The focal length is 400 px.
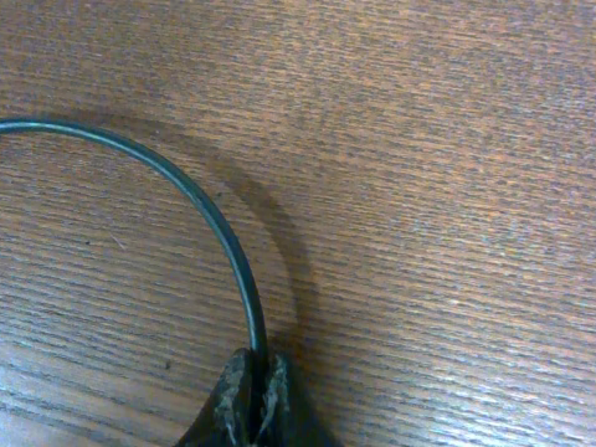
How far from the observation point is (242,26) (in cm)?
11.1

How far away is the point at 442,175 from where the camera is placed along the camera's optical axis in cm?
10.4

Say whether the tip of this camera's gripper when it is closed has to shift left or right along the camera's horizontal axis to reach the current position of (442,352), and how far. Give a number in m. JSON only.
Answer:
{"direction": "right", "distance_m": 0.042}

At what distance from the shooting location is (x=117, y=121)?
10.9 cm

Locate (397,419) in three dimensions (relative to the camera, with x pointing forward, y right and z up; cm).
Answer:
(9.7, 2.3, -4.6)

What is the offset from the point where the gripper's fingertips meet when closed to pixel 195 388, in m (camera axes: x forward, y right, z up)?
(0.004, -0.018, -0.006)

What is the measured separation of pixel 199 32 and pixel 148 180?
4.4 centimetres

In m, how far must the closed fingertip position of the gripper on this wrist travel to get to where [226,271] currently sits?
0.026

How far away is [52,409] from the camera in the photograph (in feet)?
0.325

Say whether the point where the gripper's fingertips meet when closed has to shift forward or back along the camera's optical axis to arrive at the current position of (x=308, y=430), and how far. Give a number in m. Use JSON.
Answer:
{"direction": "back", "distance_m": 0.035}

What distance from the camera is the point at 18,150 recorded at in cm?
10.8

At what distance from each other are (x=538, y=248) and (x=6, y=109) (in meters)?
0.148

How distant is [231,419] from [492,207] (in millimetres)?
79

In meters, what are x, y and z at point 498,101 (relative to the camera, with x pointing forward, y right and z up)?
(0.106, 0.051, 0.031)

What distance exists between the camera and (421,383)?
3.85 inches

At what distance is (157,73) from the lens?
110mm

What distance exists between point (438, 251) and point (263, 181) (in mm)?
47

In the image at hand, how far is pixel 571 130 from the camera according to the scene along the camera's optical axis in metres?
0.105

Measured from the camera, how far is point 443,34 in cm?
10.9

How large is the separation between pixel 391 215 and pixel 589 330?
5.2cm

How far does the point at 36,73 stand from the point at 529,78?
135 mm

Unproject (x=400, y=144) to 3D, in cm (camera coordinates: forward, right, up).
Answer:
(10.5, 2.6, 2.0)
